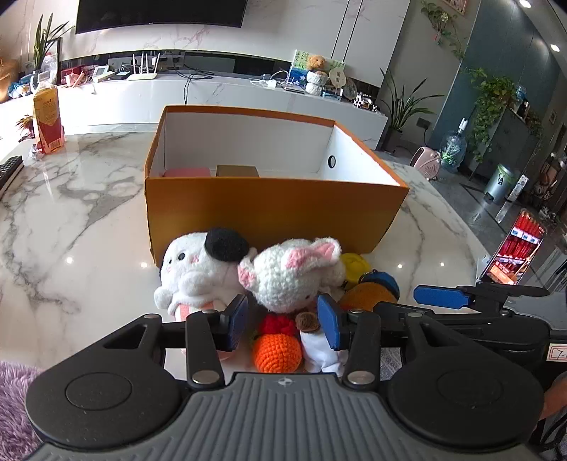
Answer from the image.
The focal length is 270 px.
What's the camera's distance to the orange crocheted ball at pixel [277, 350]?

about 19.7 cm

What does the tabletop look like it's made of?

It looks like white marble with grey veining, or a marble-effect surface.

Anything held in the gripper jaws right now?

No, nothing appears gripped

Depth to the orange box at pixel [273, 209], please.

about 26.0 cm

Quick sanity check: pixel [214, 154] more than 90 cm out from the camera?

no

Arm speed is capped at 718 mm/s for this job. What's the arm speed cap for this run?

The arm speed cap is 718 mm/s.

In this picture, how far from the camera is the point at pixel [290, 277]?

about 18.2 cm

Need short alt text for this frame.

Gripper facing plush toys and an open box

